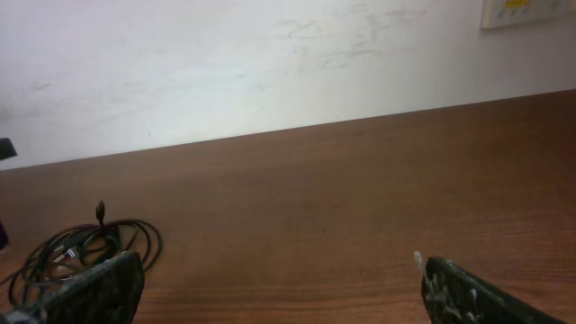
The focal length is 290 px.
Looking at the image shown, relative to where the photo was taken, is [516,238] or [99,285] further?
[516,238]

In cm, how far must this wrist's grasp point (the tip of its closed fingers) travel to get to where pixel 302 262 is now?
22.8

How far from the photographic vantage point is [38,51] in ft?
1.873

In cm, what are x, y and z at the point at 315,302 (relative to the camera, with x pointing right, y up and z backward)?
(2.8, -13.0, -26.7)

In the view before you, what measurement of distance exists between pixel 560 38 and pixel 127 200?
821 mm

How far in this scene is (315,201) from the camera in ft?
1.309

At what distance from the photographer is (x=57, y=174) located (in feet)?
2.073

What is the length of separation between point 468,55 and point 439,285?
60.3 cm

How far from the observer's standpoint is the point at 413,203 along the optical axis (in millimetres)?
361

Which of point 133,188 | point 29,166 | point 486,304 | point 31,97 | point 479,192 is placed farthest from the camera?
point 29,166

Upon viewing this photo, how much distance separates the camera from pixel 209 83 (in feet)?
1.940

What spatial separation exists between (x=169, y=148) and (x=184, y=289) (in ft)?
1.355

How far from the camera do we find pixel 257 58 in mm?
565

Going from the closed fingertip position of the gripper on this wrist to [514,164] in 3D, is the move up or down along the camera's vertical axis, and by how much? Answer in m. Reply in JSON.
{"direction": "up", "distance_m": 0.030}

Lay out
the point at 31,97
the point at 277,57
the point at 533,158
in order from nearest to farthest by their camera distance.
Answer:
the point at 533,158, the point at 277,57, the point at 31,97

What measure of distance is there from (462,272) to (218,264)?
29.3 centimetres

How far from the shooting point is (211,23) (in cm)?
53.8

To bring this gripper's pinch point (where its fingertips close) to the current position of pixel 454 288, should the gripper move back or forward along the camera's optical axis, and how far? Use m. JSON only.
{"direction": "back", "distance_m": 0.017}

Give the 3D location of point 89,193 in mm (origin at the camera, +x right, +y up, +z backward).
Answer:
(-357, -60, -528)

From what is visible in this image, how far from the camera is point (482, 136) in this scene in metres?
0.474

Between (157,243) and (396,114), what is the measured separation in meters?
0.502

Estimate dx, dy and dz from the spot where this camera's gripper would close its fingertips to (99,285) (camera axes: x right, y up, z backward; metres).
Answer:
(-0.047, 0.003, 0.022)

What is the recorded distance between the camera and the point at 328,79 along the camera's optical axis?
1.907 ft

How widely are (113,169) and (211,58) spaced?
0.997 ft

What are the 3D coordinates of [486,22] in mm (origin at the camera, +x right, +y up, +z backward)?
(358, 246, -515)

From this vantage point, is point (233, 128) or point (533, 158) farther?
point (233, 128)
